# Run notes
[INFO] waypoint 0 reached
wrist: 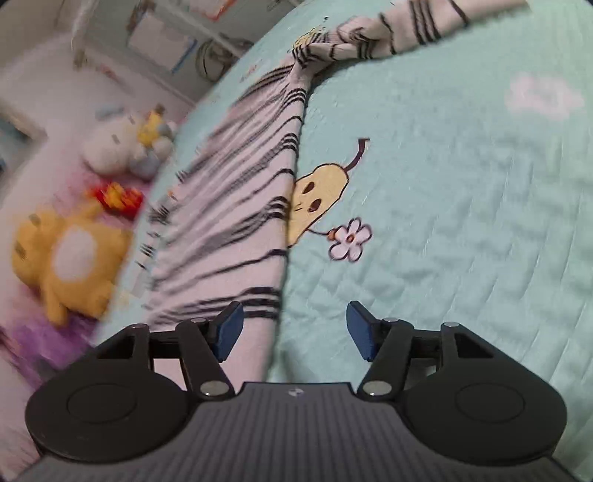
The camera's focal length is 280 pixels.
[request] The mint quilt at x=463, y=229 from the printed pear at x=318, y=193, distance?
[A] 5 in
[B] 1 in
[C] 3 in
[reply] A
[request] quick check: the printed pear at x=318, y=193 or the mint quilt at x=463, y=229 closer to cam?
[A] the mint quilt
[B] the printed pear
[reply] A
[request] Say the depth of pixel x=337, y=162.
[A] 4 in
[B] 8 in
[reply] B
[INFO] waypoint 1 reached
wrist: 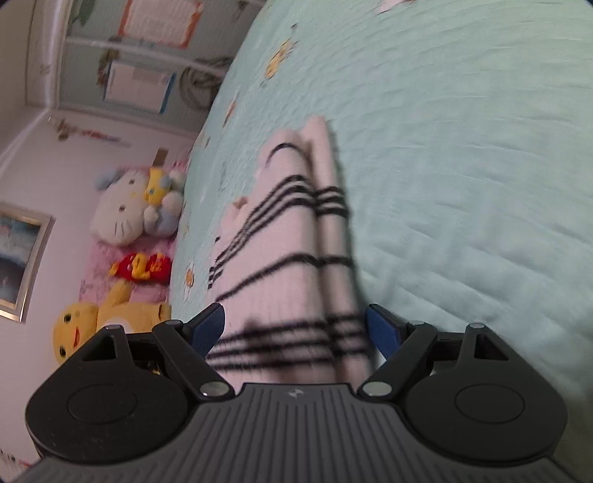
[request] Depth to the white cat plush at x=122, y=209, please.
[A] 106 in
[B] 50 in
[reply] B
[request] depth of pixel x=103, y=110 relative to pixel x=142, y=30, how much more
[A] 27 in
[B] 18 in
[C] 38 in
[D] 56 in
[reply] B
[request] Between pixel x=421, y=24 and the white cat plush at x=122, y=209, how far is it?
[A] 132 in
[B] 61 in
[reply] B
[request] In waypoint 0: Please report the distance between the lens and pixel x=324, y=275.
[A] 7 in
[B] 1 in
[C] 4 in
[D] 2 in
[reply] A
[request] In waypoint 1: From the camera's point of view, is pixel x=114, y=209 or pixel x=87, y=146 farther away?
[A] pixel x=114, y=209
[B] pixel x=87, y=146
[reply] B
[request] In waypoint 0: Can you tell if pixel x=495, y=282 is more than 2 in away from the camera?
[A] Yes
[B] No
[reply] A
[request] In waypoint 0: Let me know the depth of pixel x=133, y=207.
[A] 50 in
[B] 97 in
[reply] A
